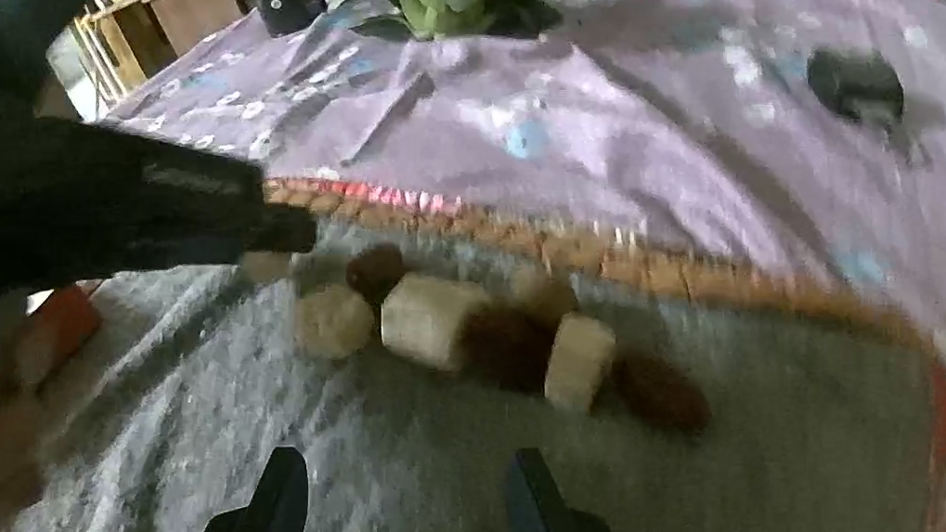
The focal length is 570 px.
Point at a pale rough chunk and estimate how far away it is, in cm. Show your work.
Position in the image: (424, 316)
Endpoints: (410, 359), (448, 280)
Size in the image = √((448 - 410)² + (359 - 280)²) = 88 px
Physical size ≈ 2.7 cm
Depth = focal length · physical size / size in the image = 570 · 2.7 / 88 = 17.5 cm
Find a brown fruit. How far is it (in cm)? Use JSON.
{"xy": [651, 387], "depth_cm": 14.8}
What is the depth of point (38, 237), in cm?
10.1
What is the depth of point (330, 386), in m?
0.198
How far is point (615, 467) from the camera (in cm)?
14.8
